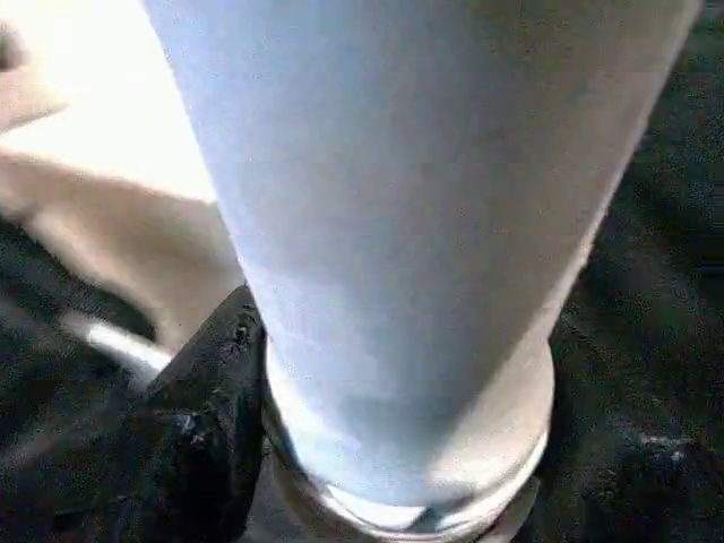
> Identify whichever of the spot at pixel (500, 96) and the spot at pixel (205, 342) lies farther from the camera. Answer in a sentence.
That would be the spot at pixel (205, 342).
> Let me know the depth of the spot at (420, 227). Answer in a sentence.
I'd estimate 0.046 meters.
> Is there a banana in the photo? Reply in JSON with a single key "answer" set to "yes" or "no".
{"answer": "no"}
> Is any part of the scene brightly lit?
Yes, the upper left.
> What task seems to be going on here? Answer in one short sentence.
The gripper seems to be holding or handling a pale, rounded object.
